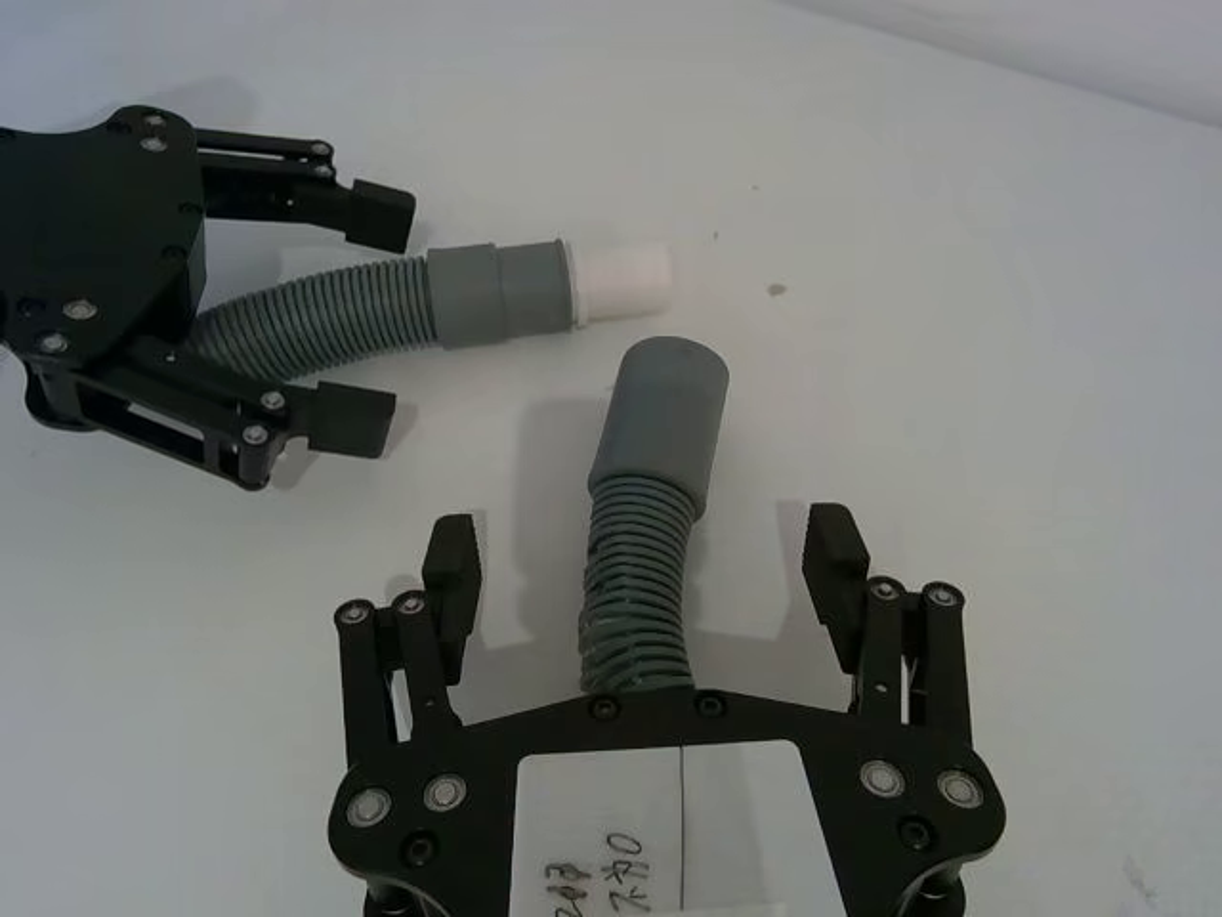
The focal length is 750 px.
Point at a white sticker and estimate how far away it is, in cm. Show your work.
Location: (701, 830)
Edges: (516, 829), (820, 829)
Size in the image = 820 - 516 = 304 px
Physical size ≈ 3.9 cm
Depth = focal length × physical size / size in the image = 750 × 3.9 / 304 = 9.6 cm
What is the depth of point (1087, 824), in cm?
14.0
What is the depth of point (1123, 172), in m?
0.228
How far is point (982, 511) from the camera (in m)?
0.172
